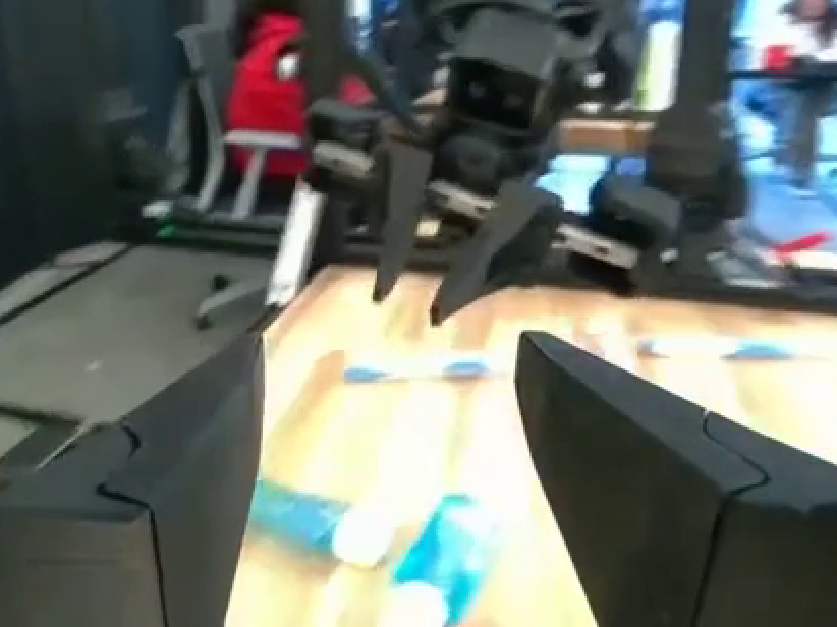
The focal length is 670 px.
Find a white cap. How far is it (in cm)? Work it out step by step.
Location: (365, 528)
Edge pixels: (350, 562), (376, 509)
Apparent span = sqrt((376 - 350)**2 + (562 - 509)**2) = 59 px
Physical span ~ 2.8 cm
Depth = focal length * physical span / apparent span = 670 * 2.8 / 59 = 31.8 cm
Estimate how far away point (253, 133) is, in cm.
211.4
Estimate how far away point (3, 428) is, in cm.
185.2
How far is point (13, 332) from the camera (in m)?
2.412
